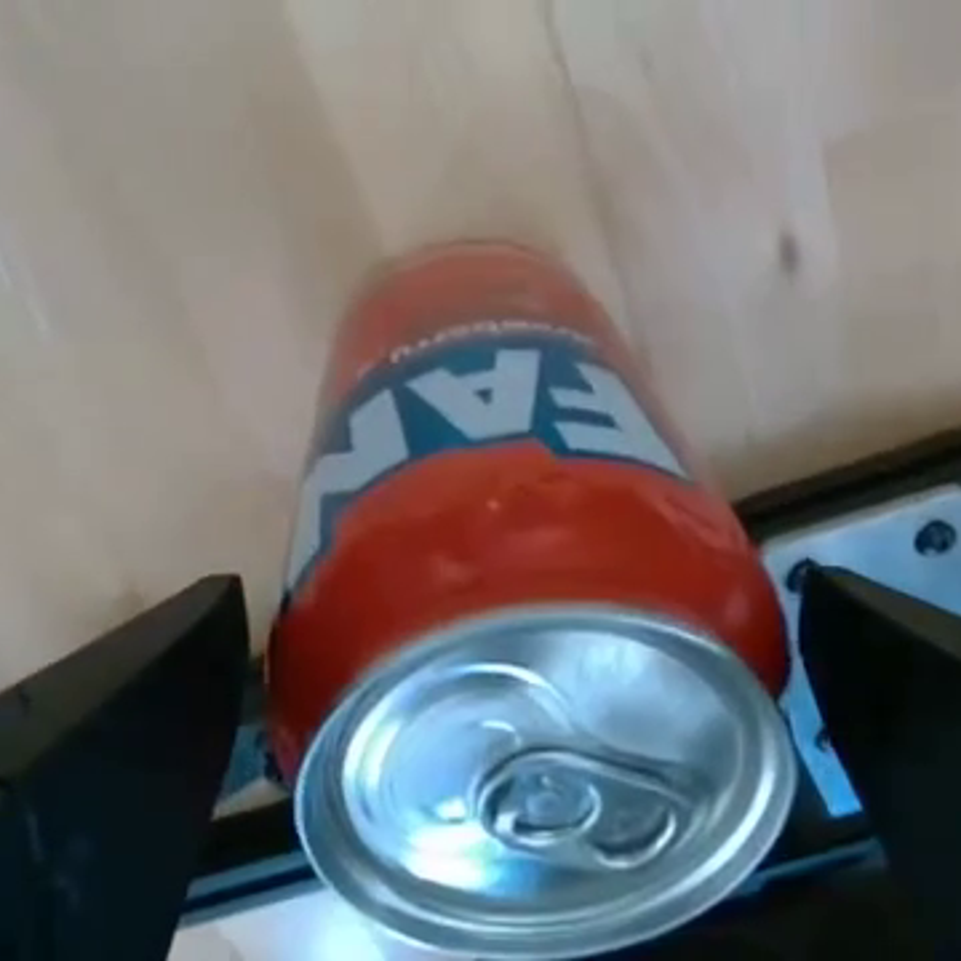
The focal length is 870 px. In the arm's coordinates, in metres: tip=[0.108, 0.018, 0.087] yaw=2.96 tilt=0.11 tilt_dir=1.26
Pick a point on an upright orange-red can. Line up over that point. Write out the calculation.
Upright orange-red can: pixel (511, 601)
Spot straight below the gripper: (521, 622)
Offset right in the image ≈ -0.004 m
Offset up in the image ≈ 0.020 m
Image right, in the arm's axes = (cos(yaw), sin(yaw)) = (cos(2.96), sin(2.96)) = (-0.984, 0.181)
Image up, in the arm's axes = (-sin(yaw), cos(yaw)) = (-0.181, -0.984)
Move = offset right × image right + offset up × image up = -0.004 × (-0.984, 0.181) + 0.020 × (-0.181, -0.984) = (0.000, -0.020) m
Target = tip + move = (0.108, 0.018) + (0.000, -0.020) = (0.108, -0.002) m
Length of the move = √(0.000² + (-0.020)²) = 0.02000 m
Lined up to begin with (within 0.02 m)? 0.02000 ≥ 0.02, so no
